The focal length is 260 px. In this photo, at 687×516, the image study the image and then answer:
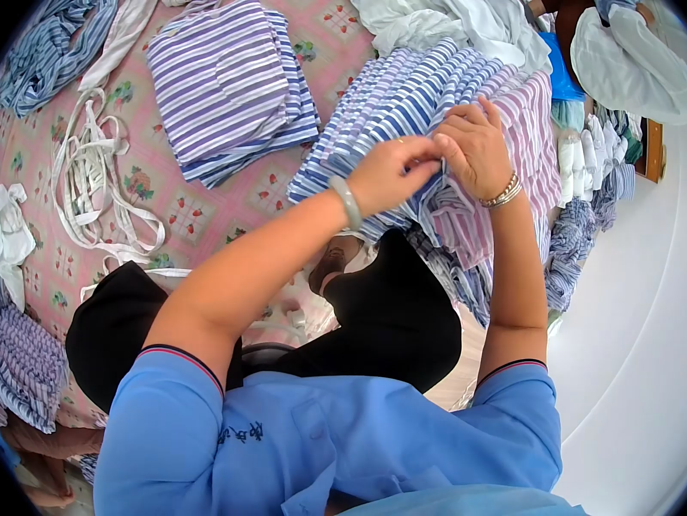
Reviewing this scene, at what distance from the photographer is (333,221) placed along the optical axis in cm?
27.3

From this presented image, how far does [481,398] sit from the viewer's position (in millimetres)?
242

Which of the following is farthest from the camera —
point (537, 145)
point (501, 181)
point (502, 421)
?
point (537, 145)

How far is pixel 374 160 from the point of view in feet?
0.88

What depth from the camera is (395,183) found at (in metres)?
0.26

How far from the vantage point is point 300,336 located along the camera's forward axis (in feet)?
2.20

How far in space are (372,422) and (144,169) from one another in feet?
1.99

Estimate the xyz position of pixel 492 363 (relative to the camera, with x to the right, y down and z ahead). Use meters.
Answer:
(0.188, 0.134, 0.276)

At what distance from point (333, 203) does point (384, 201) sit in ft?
0.18

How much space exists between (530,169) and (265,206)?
1.760 feet

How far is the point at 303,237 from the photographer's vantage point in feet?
0.86

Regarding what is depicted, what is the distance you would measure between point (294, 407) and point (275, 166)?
1.588 ft

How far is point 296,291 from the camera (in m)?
0.70

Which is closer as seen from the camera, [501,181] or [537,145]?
[501,181]

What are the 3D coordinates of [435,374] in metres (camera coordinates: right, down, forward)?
(0.131, 0.167, 0.336)

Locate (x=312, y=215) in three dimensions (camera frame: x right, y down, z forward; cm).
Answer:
(-3.2, -4.3, 26.4)

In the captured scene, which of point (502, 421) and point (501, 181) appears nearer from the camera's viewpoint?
point (502, 421)

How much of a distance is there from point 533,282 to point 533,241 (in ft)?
0.17

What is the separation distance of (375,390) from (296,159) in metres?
0.49

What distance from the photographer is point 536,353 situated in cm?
26.1

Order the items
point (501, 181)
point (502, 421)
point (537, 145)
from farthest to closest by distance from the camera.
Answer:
point (537, 145) > point (501, 181) > point (502, 421)

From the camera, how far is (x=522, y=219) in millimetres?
264
